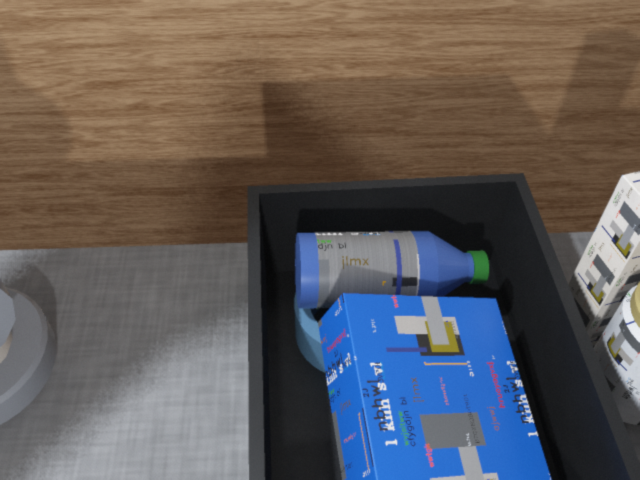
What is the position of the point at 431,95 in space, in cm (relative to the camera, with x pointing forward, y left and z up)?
(98.0, -16.7, 21.6)

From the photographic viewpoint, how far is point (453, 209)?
63.5 cm

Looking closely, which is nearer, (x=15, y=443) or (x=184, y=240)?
(x=15, y=443)

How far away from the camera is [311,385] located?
602 mm

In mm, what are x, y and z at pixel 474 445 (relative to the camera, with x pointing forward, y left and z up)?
(475, -112, -149)

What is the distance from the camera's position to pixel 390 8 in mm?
869

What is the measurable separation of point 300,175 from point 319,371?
21.01 inches

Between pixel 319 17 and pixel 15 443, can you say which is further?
pixel 319 17

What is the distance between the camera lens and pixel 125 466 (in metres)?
0.555

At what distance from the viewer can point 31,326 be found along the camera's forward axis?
60.4 centimetres

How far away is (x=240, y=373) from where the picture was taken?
0.613 metres

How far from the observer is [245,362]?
0.621 metres

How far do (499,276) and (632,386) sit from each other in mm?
172

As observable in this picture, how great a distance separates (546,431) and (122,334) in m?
0.403

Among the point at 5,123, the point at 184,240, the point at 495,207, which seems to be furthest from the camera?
the point at 184,240

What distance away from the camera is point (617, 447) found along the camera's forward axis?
445 mm

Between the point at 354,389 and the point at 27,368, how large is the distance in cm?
29.9

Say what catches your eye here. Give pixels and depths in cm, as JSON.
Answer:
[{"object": "bottle", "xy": [380, 265], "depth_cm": 55.2}]
